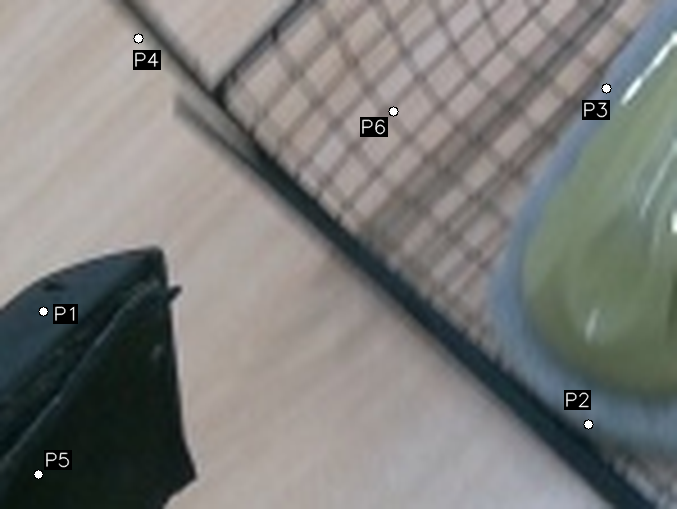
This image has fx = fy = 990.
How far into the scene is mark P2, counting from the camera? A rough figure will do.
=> 23cm
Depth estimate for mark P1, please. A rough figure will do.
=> 8cm
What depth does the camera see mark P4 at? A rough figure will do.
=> 35cm
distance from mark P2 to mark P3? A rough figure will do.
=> 8cm
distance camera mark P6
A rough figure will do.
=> 29cm
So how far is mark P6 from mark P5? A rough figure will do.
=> 23cm
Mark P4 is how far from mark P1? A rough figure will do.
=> 28cm
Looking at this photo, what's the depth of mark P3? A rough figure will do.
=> 24cm
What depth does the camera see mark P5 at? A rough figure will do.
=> 7cm
